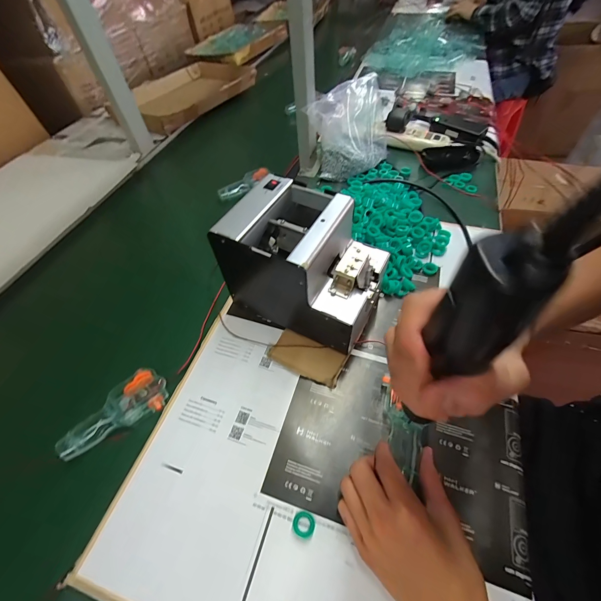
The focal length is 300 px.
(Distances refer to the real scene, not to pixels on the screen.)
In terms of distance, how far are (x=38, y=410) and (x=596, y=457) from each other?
1030mm

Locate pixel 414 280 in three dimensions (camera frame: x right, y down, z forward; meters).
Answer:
(0.179, -0.031, 0.476)

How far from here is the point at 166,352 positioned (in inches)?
36.18

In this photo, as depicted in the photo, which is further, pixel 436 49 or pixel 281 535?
pixel 436 49

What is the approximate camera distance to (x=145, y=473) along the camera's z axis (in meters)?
0.33

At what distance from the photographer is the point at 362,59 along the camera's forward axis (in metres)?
1.02

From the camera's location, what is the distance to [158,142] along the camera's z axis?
0.78 m

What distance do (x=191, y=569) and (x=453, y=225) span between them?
58.9cm

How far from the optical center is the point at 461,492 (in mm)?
311

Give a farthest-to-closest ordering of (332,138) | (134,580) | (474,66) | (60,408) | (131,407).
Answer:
1. (474,66)
2. (60,408)
3. (332,138)
4. (131,407)
5. (134,580)

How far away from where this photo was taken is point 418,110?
0.78 m

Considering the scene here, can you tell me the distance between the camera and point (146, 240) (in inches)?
33.06

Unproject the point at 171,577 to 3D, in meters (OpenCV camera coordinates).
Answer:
(-0.118, 0.253, 0.279)

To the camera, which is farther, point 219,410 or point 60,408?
point 60,408

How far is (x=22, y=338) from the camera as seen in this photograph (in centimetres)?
72.7

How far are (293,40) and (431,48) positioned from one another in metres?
0.79

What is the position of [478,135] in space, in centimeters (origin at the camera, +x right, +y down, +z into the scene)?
(39.2, -36.3, 67.1)

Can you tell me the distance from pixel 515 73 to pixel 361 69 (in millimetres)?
754

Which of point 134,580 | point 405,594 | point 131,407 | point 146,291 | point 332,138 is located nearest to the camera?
point 405,594

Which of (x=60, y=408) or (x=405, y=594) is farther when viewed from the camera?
(x=60, y=408)

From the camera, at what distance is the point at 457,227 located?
1.747ft

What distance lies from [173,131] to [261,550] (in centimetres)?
92.6

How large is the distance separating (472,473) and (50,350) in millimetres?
914
